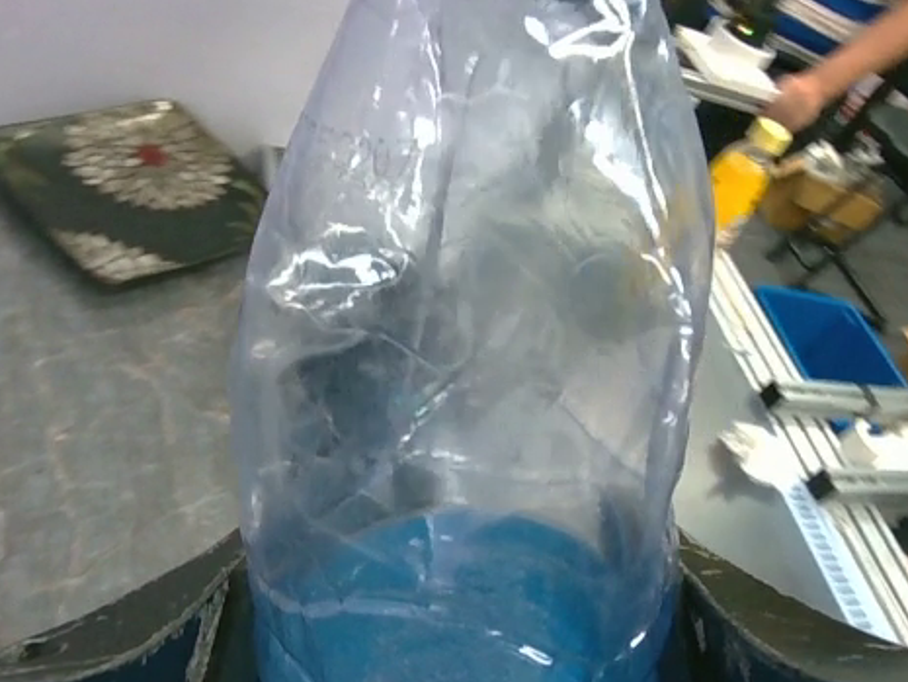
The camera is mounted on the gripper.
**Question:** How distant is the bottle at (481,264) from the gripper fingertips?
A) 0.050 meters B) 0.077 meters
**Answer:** B)

